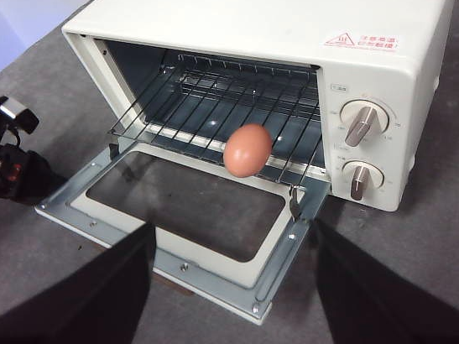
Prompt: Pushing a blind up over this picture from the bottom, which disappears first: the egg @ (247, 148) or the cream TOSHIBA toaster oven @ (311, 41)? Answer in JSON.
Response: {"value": "the egg"}

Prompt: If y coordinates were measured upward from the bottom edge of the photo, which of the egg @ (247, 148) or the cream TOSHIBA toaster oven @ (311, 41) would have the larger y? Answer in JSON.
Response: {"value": "the cream TOSHIBA toaster oven"}

